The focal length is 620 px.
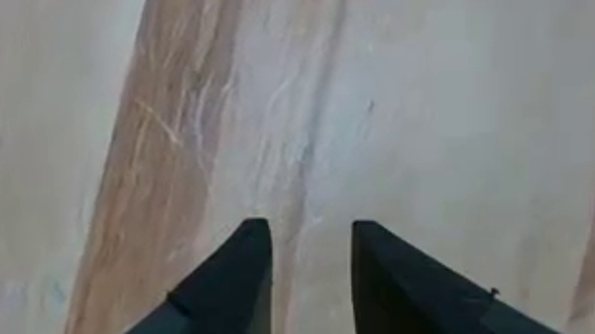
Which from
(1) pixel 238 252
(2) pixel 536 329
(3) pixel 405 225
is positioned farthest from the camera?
(3) pixel 405 225

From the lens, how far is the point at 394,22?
7.09 inches

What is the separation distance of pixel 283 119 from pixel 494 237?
67 millimetres

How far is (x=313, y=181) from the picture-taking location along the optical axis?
0.181 metres

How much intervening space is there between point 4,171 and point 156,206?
0.171 ft

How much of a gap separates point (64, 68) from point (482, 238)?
0.136 meters

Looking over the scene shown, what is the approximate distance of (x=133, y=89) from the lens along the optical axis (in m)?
0.189

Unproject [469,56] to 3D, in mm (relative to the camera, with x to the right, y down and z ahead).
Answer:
(48, -31, 177)

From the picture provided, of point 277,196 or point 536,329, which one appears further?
point 277,196

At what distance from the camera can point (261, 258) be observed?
3.47 inches

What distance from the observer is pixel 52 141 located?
0.627 feet

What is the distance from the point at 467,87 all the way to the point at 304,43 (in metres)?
0.048

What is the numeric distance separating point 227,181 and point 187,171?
13 mm

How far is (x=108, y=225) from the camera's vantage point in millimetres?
187

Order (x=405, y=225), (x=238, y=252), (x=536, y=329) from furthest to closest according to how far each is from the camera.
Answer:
(x=405, y=225)
(x=238, y=252)
(x=536, y=329)

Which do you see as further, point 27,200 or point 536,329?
point 27,200

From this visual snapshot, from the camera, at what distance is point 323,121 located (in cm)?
18.1

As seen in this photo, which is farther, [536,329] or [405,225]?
[405,225]

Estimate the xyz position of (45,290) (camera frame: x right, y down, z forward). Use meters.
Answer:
(-0.078, 0.038, 0.189)

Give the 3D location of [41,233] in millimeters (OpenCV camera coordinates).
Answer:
(-80, 21, 190)

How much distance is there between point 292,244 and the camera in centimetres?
18.1

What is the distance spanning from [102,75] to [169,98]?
0.023 metres

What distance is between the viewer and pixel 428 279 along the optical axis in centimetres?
8.2
